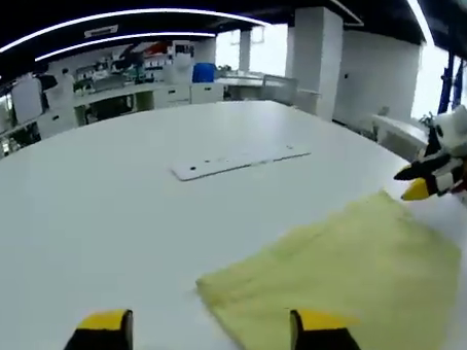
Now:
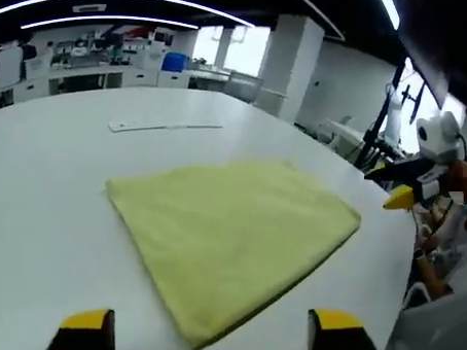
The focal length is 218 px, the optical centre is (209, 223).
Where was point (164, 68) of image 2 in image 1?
[194, 80]
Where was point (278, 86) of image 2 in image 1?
[309, 84]
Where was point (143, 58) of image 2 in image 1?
[170, 72]
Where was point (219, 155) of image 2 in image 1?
[335, 209]
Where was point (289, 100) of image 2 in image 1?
[323, 97]
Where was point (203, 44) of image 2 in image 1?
[223, 51]
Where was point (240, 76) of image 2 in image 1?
[271, 79]
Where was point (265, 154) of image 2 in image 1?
[371, 192]
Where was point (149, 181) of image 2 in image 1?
[283, 289]
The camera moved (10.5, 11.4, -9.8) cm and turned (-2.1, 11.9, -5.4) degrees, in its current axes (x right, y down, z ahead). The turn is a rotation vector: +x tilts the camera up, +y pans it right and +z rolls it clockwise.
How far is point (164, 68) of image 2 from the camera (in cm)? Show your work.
Same point in image 1: (194, 80)
Lens distortion: too large to triangulate
Depth: about 210.2 cm
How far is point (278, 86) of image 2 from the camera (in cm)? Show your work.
Same point in image 1: (309, 84)
Lens distortion: too large to triangulate
Depth: about 370.4 cm
